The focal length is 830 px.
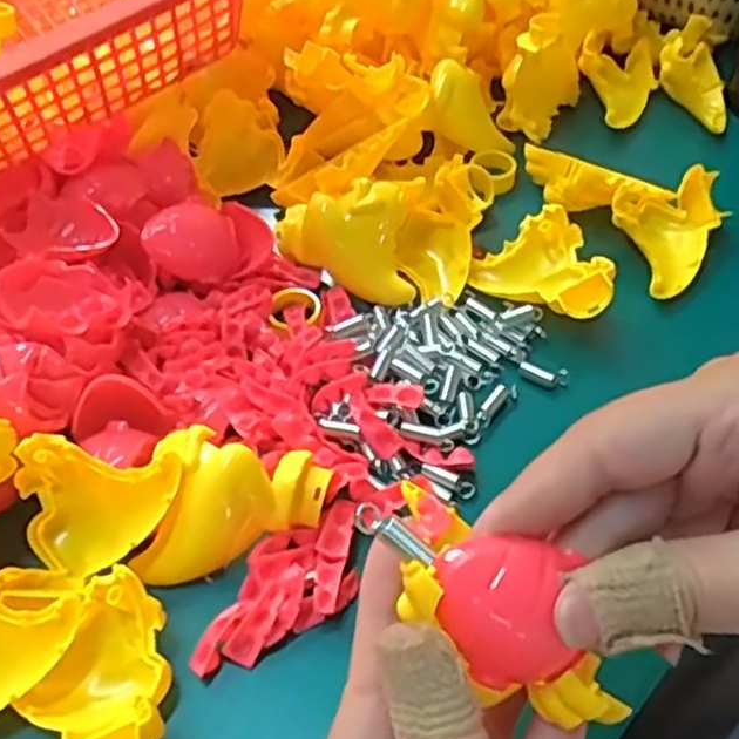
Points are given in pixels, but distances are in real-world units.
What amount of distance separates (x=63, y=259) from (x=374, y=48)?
0.768 ft

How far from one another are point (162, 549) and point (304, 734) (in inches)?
3.27

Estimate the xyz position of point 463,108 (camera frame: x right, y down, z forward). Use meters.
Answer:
(0.051, -0.142, 0.451)

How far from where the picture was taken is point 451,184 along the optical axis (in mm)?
409

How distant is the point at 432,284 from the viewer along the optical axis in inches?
15.67

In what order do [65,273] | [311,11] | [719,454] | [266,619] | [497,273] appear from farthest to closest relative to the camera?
1. [311,11]
2. [497,273]
3. [65,273]
4. [266,619]
5. [719,454]

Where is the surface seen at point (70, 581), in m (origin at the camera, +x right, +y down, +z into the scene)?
(-0.109, 0.077, 0.302)

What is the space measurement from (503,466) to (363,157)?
164 mm

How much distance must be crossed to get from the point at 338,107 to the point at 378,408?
0.18 meters

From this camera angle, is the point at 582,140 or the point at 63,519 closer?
the point at 63,519

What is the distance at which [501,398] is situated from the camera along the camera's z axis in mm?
353

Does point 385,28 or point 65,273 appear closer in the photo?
point 65,273

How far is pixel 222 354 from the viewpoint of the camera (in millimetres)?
360

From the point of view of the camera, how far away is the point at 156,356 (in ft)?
1.17

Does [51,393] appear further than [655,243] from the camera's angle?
No

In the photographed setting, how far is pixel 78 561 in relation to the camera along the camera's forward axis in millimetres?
306

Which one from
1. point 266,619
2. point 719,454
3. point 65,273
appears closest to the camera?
point 719,454

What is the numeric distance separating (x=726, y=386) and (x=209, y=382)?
217 mm

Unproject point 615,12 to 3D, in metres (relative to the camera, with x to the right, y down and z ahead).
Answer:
(0.141, -0.205, 0.477)

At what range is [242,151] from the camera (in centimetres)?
45.7

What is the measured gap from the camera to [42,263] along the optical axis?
0.34 metres

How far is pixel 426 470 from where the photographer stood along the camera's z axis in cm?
33.0

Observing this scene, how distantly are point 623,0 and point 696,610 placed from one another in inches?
15.53
